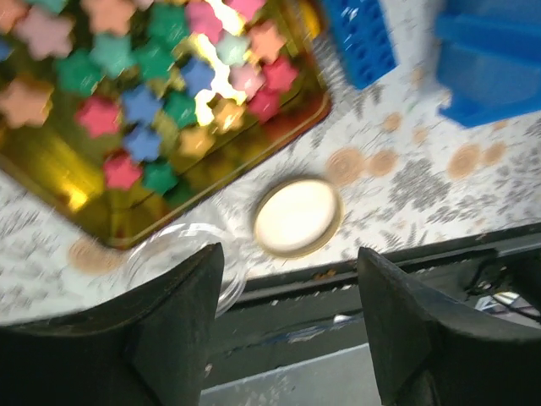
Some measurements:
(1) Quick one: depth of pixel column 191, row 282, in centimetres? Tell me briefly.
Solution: Pixel column 191, row 282 lies at roughly 10.2 centimetres from the camera.
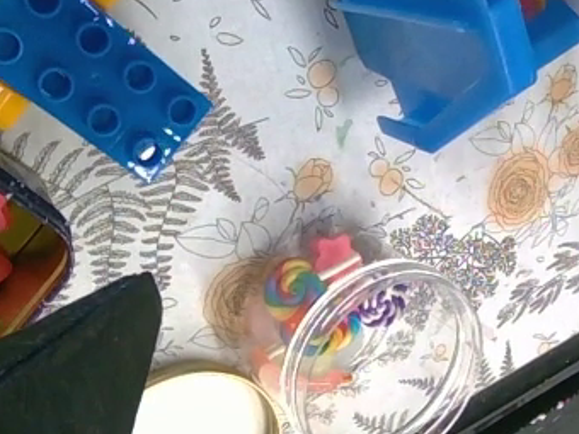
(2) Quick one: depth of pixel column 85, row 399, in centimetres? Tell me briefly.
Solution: Pixel column 85, row 399 lies at roughly 11.9 centimetres from the camera.
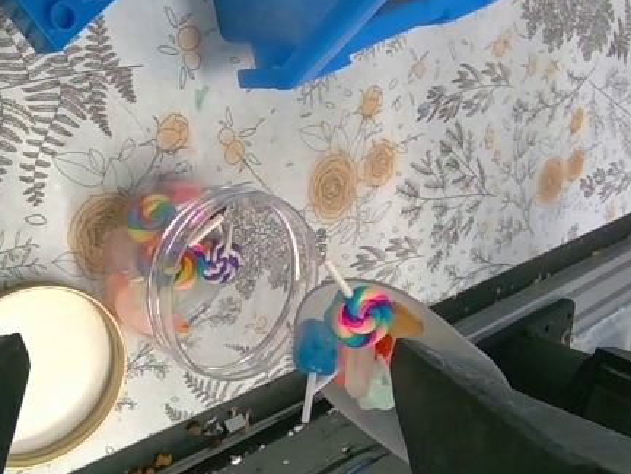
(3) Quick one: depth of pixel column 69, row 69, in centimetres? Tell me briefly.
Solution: Pixel column 69, row 69 lies at roughly 25.3 centimetres from the camera.
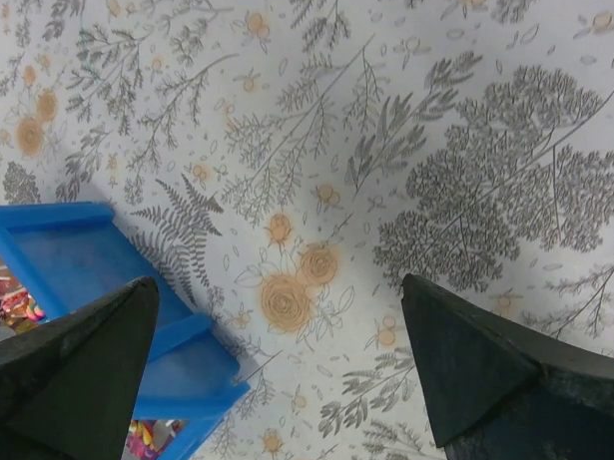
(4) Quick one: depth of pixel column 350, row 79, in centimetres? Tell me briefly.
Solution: Pixel column 350, row 79 lies at roughly 28.4 centimetres from the camera.
